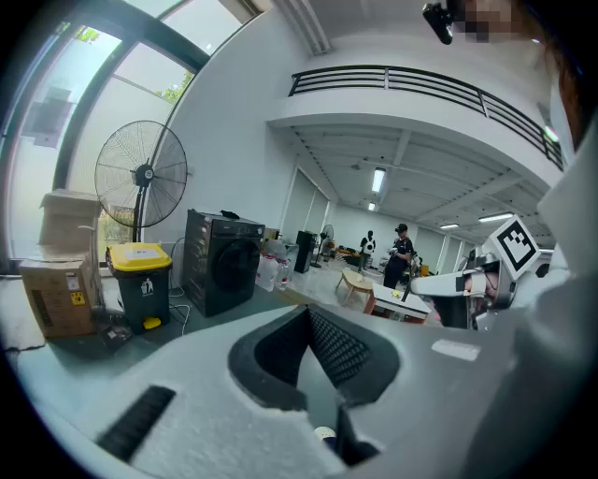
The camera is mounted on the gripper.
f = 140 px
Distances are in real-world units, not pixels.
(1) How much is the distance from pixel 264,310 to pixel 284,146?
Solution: 2.69 m.
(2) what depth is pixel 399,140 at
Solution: 1.56 m.
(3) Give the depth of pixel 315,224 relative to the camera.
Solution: 5.30 m.
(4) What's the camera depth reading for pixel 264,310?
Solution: 1.36 m.
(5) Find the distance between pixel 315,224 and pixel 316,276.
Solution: 2.30 m.
